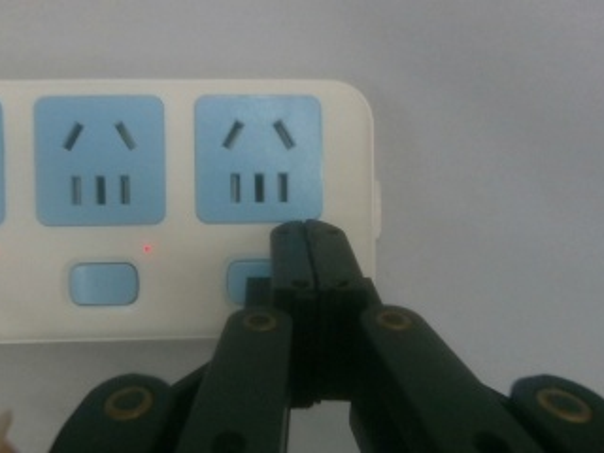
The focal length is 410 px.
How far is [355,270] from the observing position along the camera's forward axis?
8.3 centimetres

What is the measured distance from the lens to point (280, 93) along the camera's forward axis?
0.111 metres

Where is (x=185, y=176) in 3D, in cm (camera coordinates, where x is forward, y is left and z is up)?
(10.7, 3.1, 1.3)

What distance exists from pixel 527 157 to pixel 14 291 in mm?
171

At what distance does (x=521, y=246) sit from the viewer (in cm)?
15.5

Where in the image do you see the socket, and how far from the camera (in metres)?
(259, 159), 0.110 metres

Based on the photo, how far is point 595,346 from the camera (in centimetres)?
16.0

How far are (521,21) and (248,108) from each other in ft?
0.363

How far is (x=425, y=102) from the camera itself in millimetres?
148

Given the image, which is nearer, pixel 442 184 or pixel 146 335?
pixel 146 335

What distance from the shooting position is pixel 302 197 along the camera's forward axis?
0.112m

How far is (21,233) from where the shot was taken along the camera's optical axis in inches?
3.99

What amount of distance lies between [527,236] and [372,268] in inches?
2.96

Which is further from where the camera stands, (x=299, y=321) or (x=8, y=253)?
(x=8, y=253)

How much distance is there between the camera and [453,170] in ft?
0.493

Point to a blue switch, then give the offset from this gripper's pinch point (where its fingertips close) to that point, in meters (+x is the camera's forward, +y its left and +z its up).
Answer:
(102, 284), offset (-0.008, 0.052, -0.007)

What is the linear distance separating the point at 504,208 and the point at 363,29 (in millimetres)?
81

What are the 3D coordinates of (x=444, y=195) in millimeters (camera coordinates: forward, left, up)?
(150, -50, 11)

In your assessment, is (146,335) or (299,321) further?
(146,335)
